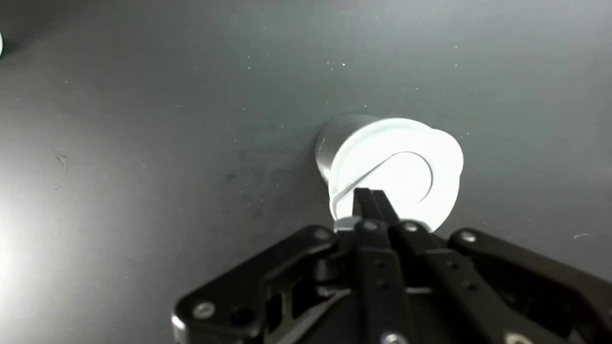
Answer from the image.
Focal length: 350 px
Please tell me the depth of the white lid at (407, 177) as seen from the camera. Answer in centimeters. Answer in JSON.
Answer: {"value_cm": 23.0}
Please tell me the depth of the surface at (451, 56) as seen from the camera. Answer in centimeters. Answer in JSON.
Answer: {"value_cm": 45.1}
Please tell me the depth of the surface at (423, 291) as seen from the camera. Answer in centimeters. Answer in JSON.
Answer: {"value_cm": 9.8}
